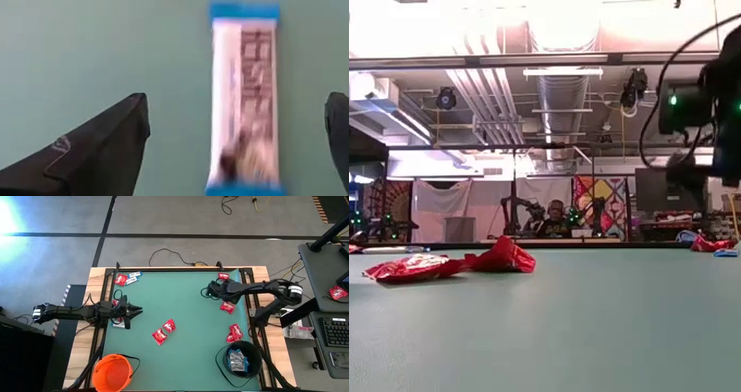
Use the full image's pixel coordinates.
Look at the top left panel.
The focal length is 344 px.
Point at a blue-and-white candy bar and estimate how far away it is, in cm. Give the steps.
Pixel: (246, 105)
Edges: (212, 110), (277, 110)
Size in pixels = 277 - 212 = 65 px
Real size ≈ 3.1 cm
Depth = focal length · real size / size in pixels = 344 · 3.1 / 65 = 16.4 cm
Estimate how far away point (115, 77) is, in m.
0.18
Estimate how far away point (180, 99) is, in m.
0.17
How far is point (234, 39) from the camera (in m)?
0.17
